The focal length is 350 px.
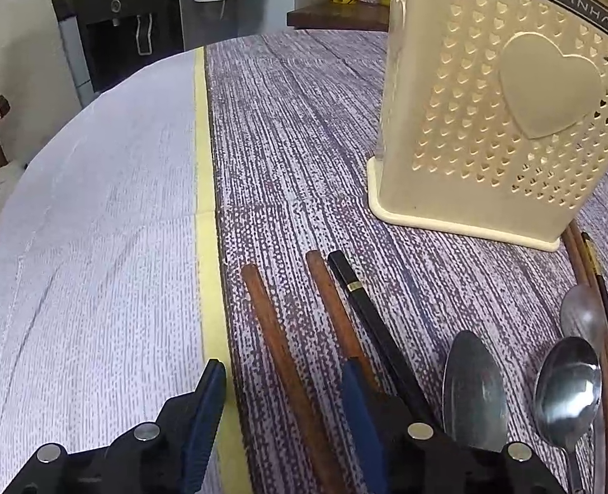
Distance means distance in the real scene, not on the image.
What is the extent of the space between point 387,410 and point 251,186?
15.0 centimetres

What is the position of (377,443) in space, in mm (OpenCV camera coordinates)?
(18, 45, 70)

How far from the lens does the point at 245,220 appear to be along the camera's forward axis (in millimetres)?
179

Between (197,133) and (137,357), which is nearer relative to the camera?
(137,357)

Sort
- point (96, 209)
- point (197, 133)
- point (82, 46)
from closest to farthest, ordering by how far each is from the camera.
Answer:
point (96, 209), point (197, 133), point (82, 46)

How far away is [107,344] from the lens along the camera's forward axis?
0.413 ft

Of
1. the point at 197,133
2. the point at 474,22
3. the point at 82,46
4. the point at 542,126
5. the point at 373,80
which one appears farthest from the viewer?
the point at 82,46

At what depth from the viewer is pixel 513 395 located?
0.119 m

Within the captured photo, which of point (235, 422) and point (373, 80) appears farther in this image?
point (373, 80)

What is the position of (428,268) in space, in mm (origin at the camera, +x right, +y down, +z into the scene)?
(62, 10, 164)

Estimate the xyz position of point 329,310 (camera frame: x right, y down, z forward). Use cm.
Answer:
(1.1, 2.7, 14.3)

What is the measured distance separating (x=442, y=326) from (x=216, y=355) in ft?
0.323

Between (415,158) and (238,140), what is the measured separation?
0.427ft

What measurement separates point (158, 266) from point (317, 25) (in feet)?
2.458

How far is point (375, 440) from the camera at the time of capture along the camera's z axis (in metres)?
0.072

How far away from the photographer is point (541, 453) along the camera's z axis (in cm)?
10.0

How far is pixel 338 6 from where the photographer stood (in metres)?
0.767

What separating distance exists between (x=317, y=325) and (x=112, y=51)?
2.898 feet

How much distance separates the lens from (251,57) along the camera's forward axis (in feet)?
1.212

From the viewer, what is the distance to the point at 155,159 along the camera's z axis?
0.217 m

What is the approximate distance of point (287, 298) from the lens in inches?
5.83

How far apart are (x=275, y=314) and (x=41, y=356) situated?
0.113 meters

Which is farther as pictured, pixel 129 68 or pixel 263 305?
pixel 129 68
